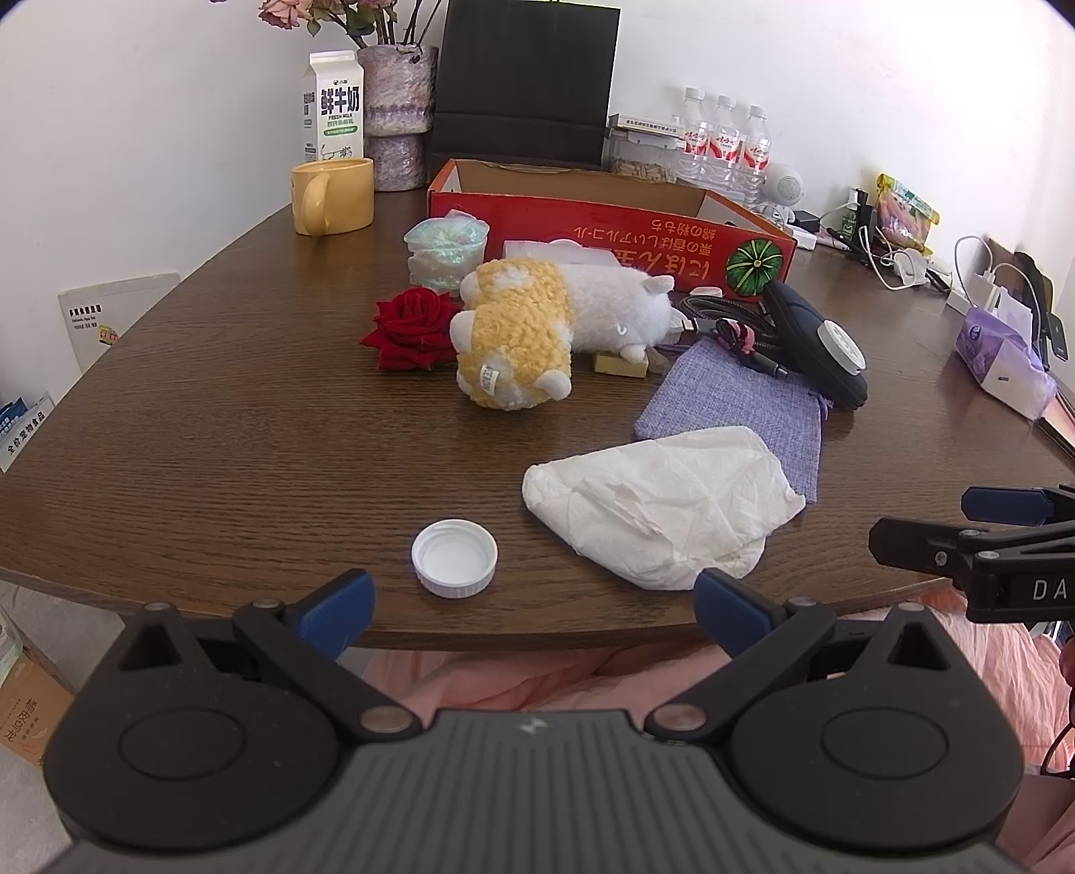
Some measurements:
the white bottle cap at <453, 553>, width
Approximately 1.2 inches

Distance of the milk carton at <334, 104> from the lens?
Approximately 20.9 inches

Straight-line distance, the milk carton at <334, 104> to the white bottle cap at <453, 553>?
Approximately 26.4 inches

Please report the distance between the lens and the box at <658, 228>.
Approximately 14.8 inches

